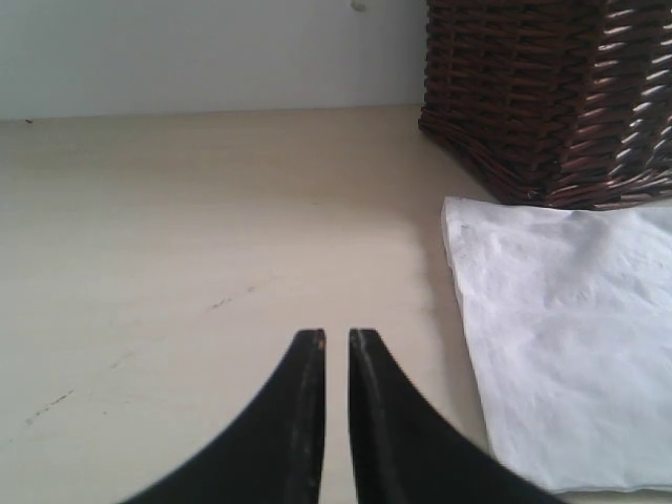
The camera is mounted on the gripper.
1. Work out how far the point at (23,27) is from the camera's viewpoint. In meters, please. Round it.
0.58 meters
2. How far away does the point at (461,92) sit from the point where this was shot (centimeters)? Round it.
52 centimeters
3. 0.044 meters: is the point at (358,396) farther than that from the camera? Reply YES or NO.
YES
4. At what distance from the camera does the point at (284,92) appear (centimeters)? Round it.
66 centimeters
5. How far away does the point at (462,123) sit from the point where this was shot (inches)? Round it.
21 inches
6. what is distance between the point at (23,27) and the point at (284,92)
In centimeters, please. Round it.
30 centimeters
